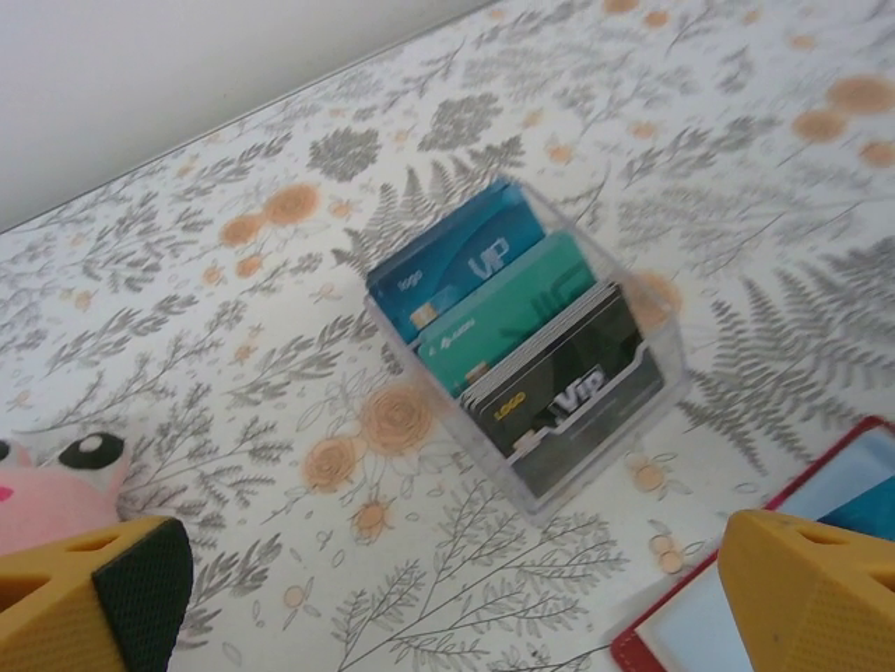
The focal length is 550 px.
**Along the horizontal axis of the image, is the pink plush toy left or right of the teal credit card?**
left

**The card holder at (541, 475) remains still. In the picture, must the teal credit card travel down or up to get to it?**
down

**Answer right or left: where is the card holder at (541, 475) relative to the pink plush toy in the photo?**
right

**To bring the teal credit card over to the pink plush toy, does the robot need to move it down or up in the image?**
down

